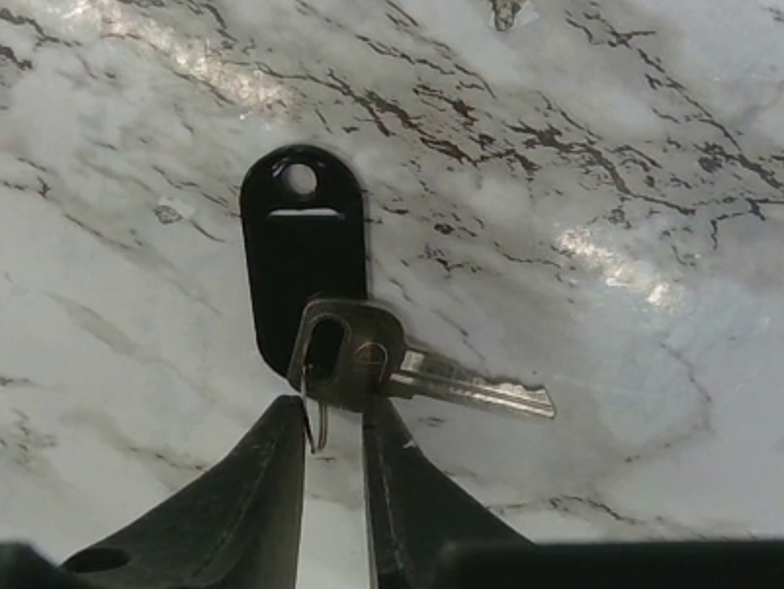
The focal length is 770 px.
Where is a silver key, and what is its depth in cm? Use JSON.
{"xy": [350, 355], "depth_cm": 14.6}
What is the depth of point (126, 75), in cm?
13.1
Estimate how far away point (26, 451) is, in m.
0.18
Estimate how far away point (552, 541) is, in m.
0.17
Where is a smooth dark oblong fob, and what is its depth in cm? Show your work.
Position in the image: (304, 210)
Edges: (247, 265), (365, 251)
Apparent size = sqrt((365 - 247)**2 + (265 - 251)**2) = 119 px
Actual size ~ 2.3 cm
Distance from the camera = focal length * actual size / apparent size = 770 * 2.3 / 119 = 14.9 cm
